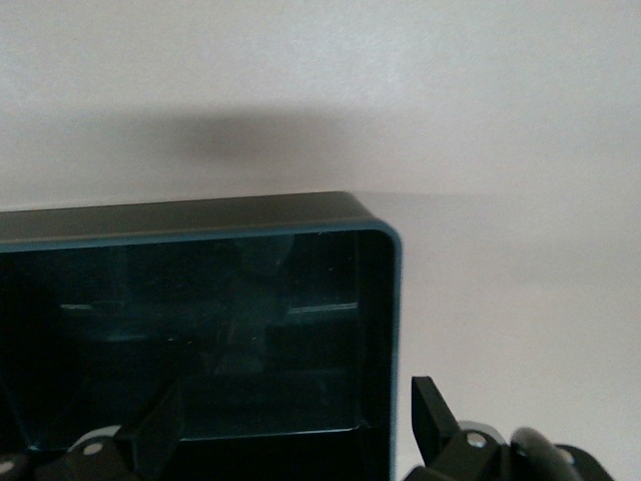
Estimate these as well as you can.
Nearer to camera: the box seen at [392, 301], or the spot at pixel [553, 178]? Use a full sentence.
Out of the box seen at [392, 301] and the spot at pixel [553, 178], closest to the camera is the box seen at [392, 301].
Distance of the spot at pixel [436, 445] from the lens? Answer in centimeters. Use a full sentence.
Measured from the camera, the spot at pixel [436, 445] is 11.5 centimeters away.
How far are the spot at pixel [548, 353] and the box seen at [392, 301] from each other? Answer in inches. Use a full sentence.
The distance from the spot at pixel [548, 353] to the box seen at [392, 301] is 7.7 inches.
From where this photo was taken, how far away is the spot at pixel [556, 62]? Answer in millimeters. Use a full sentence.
The spot at pixel [556, 62] appears at a camera distance of 245 millimeters.
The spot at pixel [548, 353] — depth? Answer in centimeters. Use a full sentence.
Relative to the camera, the spot at pixel [548, 353] sits at a depth of 32.5 centimeters.
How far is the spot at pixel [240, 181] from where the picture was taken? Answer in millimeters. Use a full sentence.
Along the camera's viewing axis, the spot at pixel [240, 181] is 266 millimeters out.
